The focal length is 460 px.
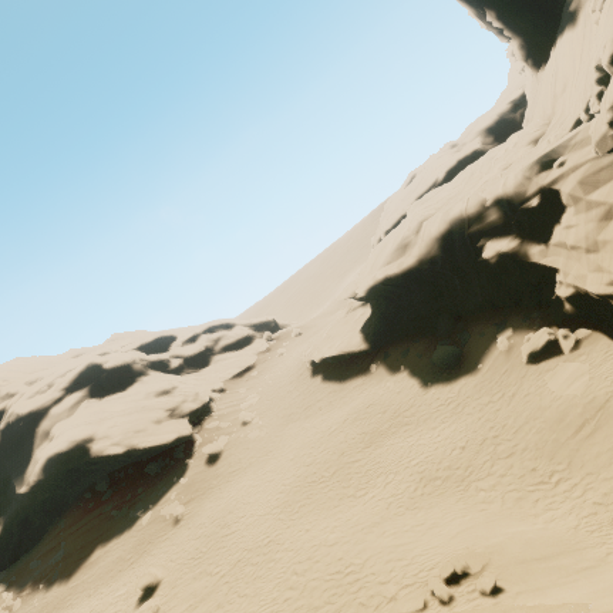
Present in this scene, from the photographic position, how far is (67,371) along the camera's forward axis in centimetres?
4596

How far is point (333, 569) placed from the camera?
53.7 ft

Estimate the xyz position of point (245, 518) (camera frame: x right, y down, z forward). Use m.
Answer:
(-3.36, 11.20, 23.66)

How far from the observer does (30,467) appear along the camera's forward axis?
37.4 meters

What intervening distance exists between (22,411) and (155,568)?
2745cm

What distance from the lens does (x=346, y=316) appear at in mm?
37885

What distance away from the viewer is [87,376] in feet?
145

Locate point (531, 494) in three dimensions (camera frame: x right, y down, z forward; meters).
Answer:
(7.42, 6.37, 16.43)

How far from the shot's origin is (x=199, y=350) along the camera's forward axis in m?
51.9

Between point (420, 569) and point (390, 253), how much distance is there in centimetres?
1999

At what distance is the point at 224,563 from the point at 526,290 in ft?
64.2

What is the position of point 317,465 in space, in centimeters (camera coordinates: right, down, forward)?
(44, 865, 2479)

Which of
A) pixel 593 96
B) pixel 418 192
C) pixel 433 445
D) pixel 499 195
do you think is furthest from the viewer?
pixel 418 192

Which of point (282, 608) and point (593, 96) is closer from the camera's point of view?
point (282, 608)

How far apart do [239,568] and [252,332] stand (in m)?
38.2

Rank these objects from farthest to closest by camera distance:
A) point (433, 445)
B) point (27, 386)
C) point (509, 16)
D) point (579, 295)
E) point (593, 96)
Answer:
1. point (27, 386)
2. point (509, 16)
3. point (433, 445)
4. point (579, 295)
5. point (593, 96)

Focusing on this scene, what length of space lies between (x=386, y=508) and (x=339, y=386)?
14429mm

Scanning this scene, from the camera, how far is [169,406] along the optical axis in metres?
38.9

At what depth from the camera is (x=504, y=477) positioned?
17.7 m

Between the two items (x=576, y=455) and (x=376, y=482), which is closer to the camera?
(x=576, y=455)

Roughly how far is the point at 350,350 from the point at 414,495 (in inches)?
607

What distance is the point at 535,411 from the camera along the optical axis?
62.9ft

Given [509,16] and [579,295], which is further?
[509,16]
